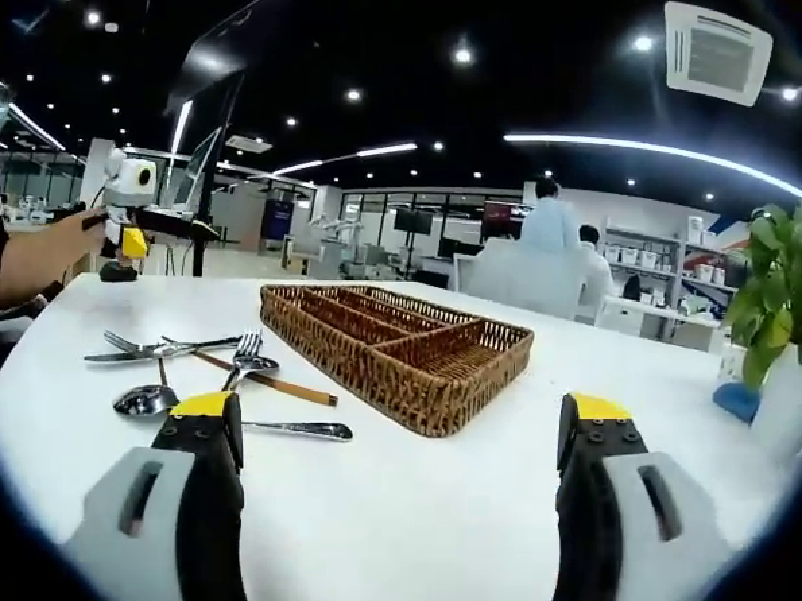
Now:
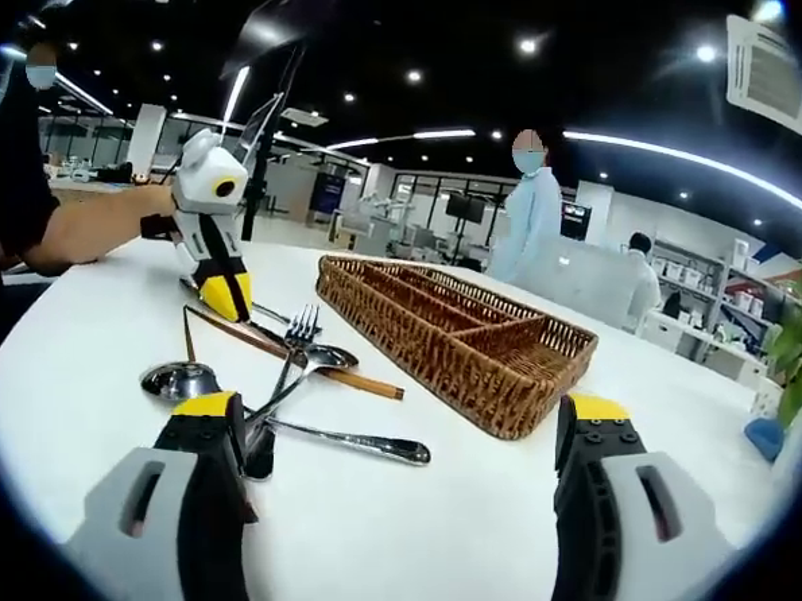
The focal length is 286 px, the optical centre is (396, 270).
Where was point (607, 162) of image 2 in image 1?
[551, 160]
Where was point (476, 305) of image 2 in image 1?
[410, 316]
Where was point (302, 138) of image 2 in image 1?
[248, 165]
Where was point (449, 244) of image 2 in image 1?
[401, 258]
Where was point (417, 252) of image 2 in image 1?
[370, 270]
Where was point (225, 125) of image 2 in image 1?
[173, 157]
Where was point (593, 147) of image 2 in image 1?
[536, 147]
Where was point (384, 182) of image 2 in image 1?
[332, 203]
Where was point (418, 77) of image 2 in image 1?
[358, 96]
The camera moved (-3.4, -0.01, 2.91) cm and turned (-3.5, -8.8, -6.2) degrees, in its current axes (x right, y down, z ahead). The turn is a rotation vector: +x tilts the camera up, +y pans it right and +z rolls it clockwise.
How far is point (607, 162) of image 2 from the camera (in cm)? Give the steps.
Match in image 1: (551, 160)
Lens distortion: too large to triangulate
Depth by eye ≈ 331.5 cm
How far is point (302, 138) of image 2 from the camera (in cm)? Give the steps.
Match in image 1: (248, 165)
Lens distortion: too large to triangulate
Depth by eye ≈ 526.7 cm
